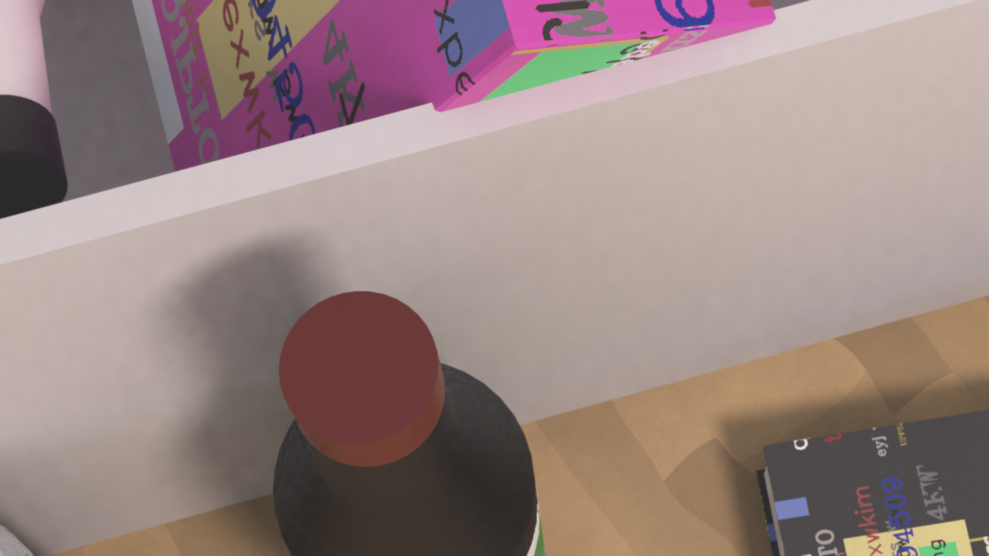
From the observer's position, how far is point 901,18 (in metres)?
0.42

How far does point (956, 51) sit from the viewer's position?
0.45 meters

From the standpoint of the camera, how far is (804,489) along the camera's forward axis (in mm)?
588

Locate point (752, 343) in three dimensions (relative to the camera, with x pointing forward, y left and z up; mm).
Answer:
(614, -75, -19)

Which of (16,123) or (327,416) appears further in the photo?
(16,123)

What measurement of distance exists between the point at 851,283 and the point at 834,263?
0.02m

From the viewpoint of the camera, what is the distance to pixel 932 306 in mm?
630

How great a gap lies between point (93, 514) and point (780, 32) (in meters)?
0.27

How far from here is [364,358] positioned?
1.299 ft

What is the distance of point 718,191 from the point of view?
48.9cm

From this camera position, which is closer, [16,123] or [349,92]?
[349,92]

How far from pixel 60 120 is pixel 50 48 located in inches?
1.00

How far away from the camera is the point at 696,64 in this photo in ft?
1.39

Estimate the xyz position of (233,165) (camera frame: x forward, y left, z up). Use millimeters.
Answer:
(422, 52, 22)

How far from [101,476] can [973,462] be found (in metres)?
0.24

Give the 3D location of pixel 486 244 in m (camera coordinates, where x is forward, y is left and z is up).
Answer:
(0.480, 0.002, 0.008)

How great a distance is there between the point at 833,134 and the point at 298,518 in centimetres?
14.7

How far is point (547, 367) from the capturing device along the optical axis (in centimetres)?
58.2

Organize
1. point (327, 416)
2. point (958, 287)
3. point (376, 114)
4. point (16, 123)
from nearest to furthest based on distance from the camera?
point (327, 416) → point (376, 114) → point (16, 123) → point (958, 287)

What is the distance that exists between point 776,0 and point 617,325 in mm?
155

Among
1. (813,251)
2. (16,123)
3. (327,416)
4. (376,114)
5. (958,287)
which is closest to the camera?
(327,416)

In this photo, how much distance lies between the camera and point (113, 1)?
67.9cm

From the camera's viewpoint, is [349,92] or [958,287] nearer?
[349,92]
